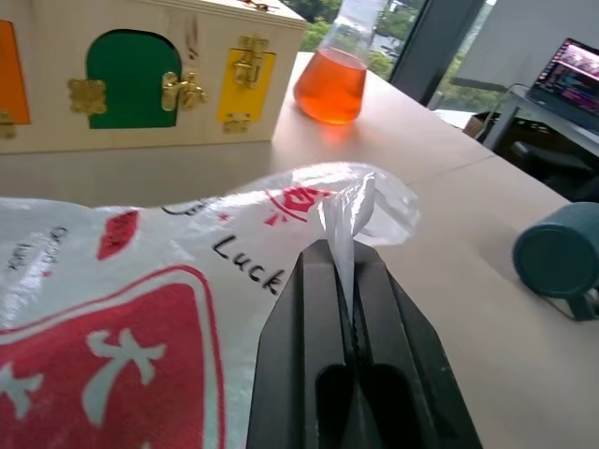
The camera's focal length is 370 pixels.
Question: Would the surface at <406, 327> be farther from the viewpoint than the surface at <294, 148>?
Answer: no

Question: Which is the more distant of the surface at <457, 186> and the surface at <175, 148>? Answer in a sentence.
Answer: Comparing the surface at <175, 148> and the surface at <457, 186>, the more distant object is the surface at <457, 186>.

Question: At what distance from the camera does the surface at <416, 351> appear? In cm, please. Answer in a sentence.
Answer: The estimated depth of the surface at <416, 351> from the camera is 6.3 centimeters.

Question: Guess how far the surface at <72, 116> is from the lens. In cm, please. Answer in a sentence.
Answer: The distance between the lens and the surface at <72, 116> is 27.7 centimeters.

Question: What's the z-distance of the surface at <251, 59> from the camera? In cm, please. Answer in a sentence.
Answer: Seen from the camera, the surface at <251, 59> lies at a depth of 32.4 centimeters.

